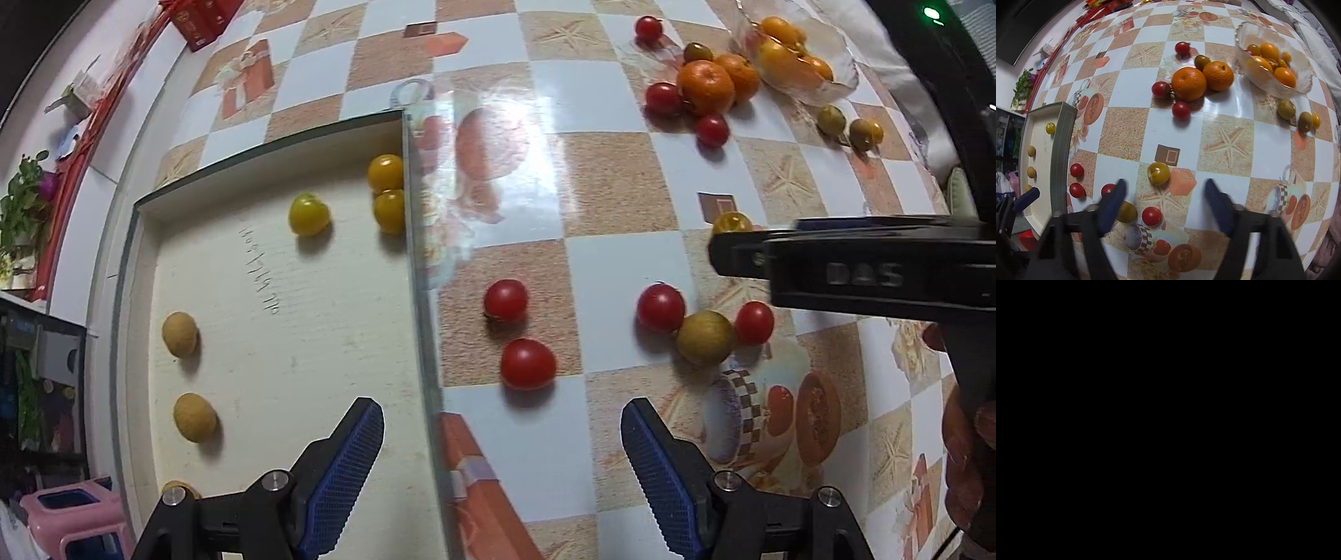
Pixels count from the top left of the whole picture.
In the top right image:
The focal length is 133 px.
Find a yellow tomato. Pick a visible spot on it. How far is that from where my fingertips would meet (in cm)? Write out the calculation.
Where the fingertips would meet: pixel (1166, 183), depth ≈ 12.9 cm
Yellow tomato: pixel (1158, 173), depth ≈ 12.3 cm
Ahead = object depth - fingertip depth = 12.3 - 12.9 = -0.6 cm
Right of the fingertips ≈ -0.8 cm
Down from the fingertips ≈ -1.2 cm
Distance = sqrt(ahead^2 + right^2 + down^2) = sqrt((-0.6)^2 + (-0.8)^2 + (-1.2)^2) = 1.6 cm
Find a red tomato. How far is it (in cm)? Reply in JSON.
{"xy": [1151, 216], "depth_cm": 11.9}
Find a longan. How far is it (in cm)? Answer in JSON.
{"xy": [1128, 212], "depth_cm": 12.2}
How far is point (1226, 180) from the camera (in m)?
0.12
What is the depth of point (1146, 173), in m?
0.14
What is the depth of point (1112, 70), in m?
0.18
